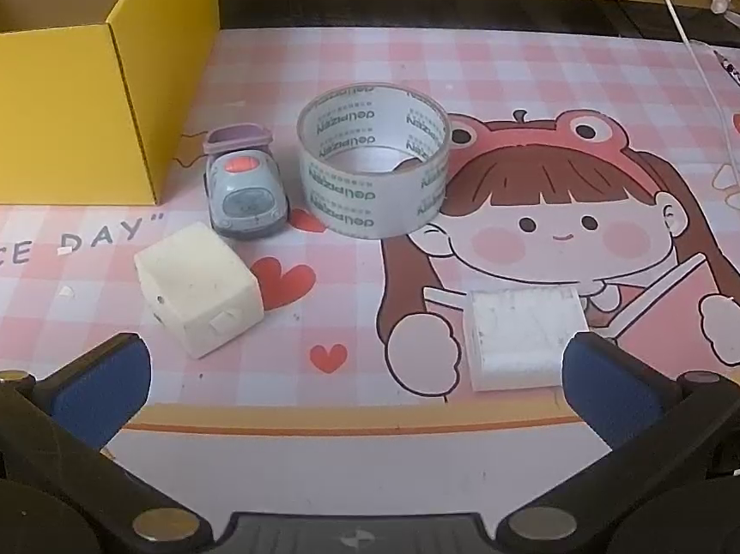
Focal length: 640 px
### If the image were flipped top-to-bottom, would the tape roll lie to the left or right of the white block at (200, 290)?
right

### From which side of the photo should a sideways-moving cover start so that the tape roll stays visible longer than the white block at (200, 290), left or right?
left

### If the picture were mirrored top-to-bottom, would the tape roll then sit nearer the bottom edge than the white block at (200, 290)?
yes

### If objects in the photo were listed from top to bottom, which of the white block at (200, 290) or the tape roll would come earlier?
the tape roll

